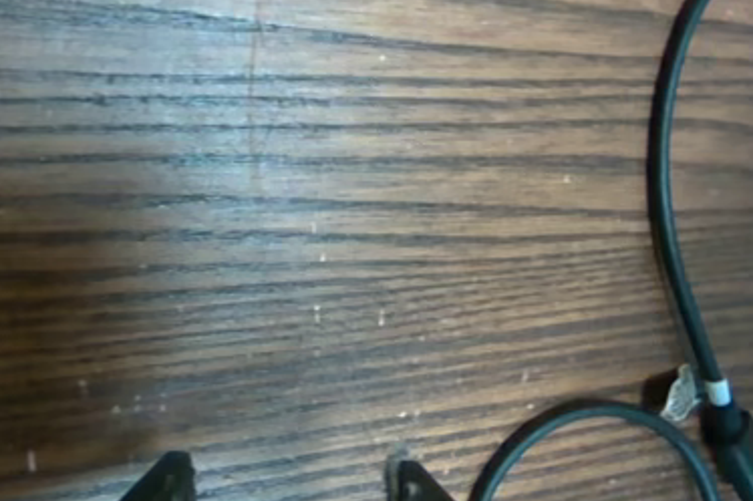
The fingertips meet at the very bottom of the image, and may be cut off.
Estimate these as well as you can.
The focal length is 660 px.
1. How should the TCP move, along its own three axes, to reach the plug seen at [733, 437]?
Right by 9.8cm / down by 2.7cm / forward by 4.2cm.
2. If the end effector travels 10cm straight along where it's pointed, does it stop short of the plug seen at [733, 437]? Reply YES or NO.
NO.
